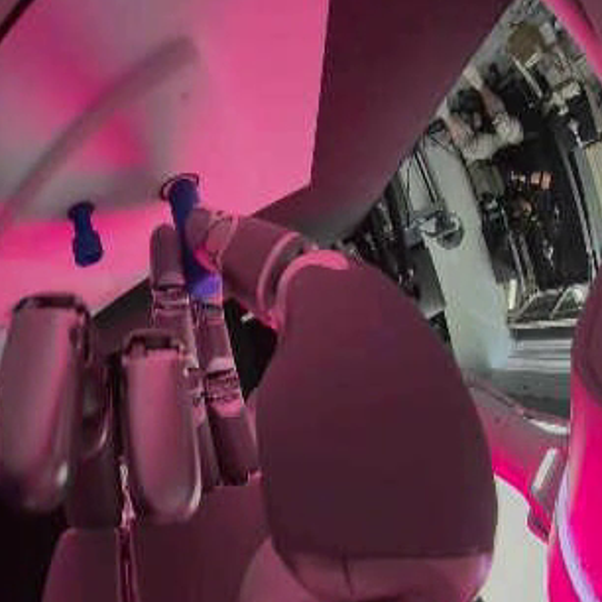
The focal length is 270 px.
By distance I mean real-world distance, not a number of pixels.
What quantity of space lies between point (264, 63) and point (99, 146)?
0.069 m

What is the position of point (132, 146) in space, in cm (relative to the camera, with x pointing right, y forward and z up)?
(-6.3, 8.4, 5.0)

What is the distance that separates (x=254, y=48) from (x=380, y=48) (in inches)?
2.77

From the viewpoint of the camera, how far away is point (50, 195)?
2.77 inches

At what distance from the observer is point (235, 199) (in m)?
0.183

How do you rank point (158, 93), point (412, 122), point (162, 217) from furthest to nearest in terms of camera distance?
1. point (412, 122)
2. point (162, 217)
3. point (158, 93)

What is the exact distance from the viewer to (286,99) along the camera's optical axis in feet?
0.389

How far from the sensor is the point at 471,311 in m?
2.651

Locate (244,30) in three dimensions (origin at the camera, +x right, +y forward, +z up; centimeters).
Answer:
(-1.7, 7.4, 7.6)

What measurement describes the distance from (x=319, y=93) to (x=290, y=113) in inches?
0.71

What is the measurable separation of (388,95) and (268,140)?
3.44 inches

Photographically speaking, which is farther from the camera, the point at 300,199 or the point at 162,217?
the point at 300,199

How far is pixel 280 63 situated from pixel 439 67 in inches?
4.90

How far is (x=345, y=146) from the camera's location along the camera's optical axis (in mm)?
202

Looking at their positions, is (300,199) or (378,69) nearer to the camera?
(378,69)

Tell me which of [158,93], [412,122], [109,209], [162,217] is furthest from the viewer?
[412,122]

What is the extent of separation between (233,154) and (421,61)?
12.6 cm

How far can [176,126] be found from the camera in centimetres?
9.2

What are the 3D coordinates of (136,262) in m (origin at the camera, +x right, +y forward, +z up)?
(-0.126, 0.180, 0.026)

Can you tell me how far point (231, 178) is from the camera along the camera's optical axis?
15.5 cm

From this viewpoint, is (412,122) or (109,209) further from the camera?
(412,122)

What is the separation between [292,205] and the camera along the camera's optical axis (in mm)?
266

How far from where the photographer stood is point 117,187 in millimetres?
96
